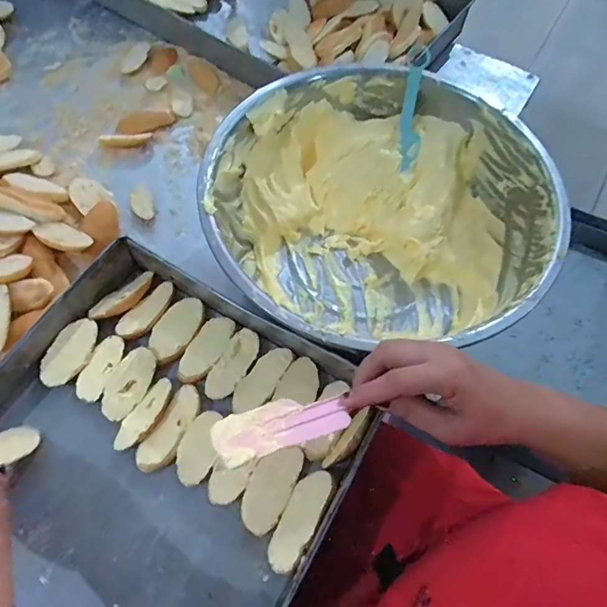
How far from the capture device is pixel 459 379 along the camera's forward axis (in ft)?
1.050

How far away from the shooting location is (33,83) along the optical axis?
2.471 ft

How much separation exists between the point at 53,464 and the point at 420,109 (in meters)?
0.617

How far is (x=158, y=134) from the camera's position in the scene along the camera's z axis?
2.321 feet

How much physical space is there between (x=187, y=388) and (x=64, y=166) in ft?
1.311

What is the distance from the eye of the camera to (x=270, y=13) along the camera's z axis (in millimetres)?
835

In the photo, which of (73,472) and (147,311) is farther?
(147,311)

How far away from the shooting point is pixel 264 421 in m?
0.307

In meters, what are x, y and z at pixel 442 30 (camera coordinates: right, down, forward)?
(0.243, -0.477, 0.806)

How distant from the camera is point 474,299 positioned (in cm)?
55.9

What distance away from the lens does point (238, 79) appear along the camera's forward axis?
0.773 meters

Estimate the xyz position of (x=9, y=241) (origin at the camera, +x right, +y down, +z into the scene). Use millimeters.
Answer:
(-360, -76, 564)

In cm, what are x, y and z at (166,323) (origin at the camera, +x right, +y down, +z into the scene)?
(-16.3, 2.4, 54.8)

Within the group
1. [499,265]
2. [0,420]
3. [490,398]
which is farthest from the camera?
[499,265]

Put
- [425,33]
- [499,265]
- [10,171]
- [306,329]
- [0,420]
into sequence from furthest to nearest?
[425,33] > [10,171] > [499,265] > [0,420] > [306,329]

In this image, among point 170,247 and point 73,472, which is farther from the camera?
point 170,247

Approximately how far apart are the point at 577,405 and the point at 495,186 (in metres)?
0.320

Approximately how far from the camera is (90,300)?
53.3 centimetres

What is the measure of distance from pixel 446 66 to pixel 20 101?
731 mm

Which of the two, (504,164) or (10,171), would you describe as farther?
(10,171)

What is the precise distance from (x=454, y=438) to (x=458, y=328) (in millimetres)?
260

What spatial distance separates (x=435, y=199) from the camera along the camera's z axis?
58.5 centimetres

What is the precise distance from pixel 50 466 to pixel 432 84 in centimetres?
62.9
